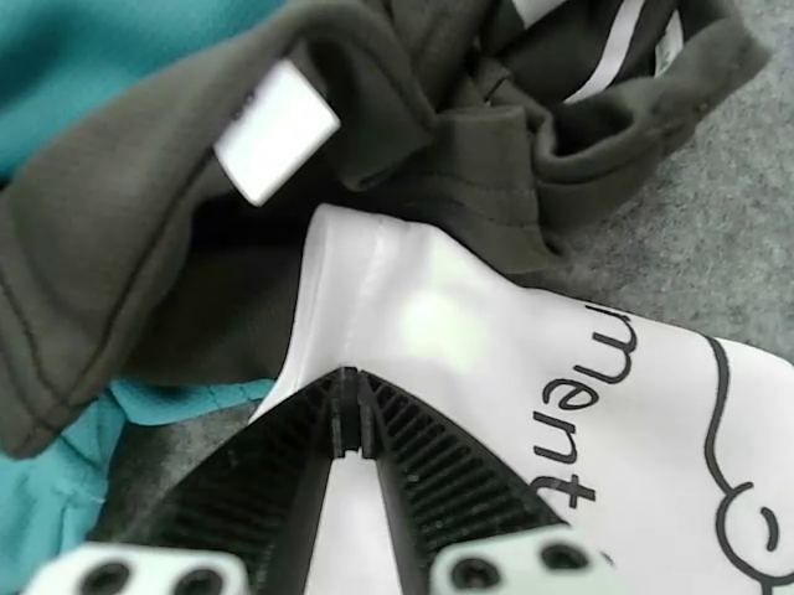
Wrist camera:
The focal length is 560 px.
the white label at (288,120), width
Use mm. 16 mm
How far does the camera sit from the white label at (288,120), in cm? 7.3 cm
